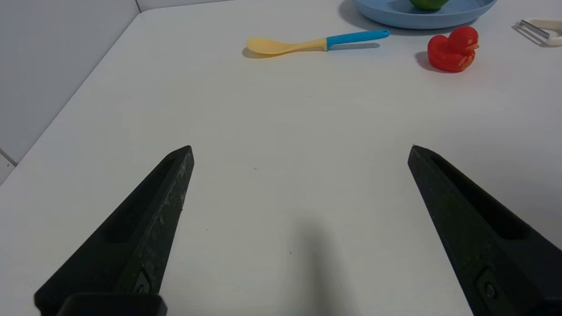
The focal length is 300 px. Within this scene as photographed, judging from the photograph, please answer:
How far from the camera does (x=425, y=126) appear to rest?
0.863 feet

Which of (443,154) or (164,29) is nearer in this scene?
(443,154)

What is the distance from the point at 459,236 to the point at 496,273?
0.64 inches

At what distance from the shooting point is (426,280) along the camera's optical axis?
6.66 inches

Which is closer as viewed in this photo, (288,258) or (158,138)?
(288,258)

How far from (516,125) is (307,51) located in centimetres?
23.7

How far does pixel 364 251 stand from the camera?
18.5 cm

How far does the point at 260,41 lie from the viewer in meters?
0.39

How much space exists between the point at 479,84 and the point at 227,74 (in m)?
0.27

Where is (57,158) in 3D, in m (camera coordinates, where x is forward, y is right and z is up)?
(0.270, -0.209, -0.001)

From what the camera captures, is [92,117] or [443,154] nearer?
[443,154]

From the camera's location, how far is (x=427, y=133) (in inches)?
10.09

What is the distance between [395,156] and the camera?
0.24 metres

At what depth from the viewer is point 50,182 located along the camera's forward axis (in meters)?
0.25

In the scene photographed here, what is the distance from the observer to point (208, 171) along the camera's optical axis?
0.799 ft

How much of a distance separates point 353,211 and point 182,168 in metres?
0.13

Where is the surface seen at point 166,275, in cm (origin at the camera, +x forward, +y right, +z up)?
(18.3, -7.2, -7.4)
